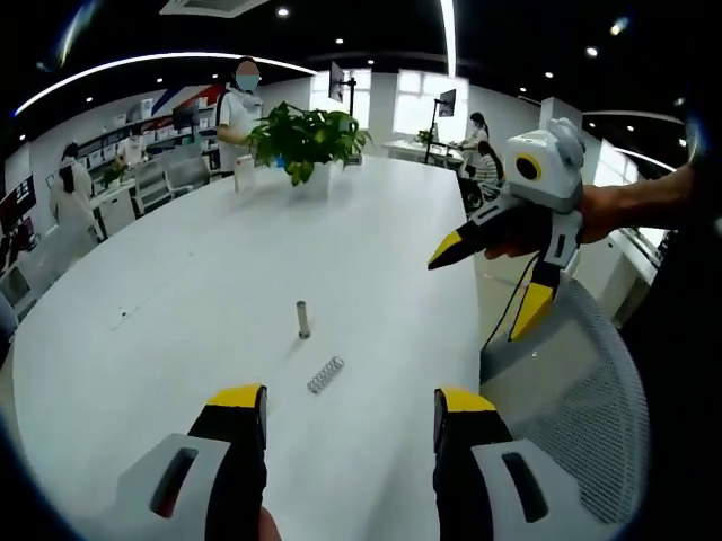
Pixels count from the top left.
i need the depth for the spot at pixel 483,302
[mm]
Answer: About 1577 mm.
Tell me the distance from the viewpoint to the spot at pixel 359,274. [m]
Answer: About 0.427 m.
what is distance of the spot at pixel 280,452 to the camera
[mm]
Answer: About 183 mm.
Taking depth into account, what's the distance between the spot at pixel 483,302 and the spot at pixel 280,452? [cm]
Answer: About 172.7 cm.
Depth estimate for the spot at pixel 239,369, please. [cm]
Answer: About 25.7 cm.
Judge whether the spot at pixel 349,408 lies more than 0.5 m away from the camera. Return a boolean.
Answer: False
